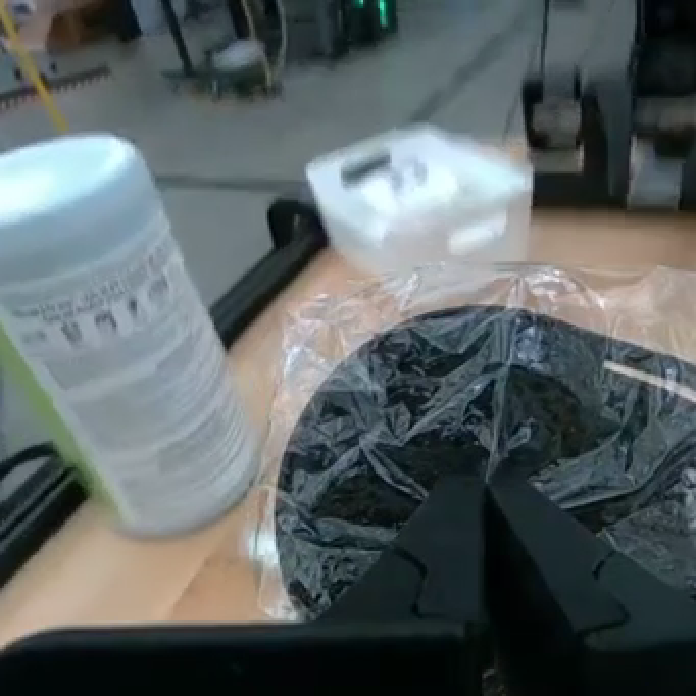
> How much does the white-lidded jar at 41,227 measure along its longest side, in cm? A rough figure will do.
Somewhere around 23 centimetres.
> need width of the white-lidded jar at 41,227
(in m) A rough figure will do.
About 0.10 metres across.
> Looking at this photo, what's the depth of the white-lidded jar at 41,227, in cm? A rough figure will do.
Roughly 28 centimetres from the viewpoint.
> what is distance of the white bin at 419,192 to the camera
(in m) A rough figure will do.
I'd estimate 0.58 metres.
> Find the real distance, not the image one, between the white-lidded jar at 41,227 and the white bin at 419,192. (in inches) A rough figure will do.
Looks like 14 inches.
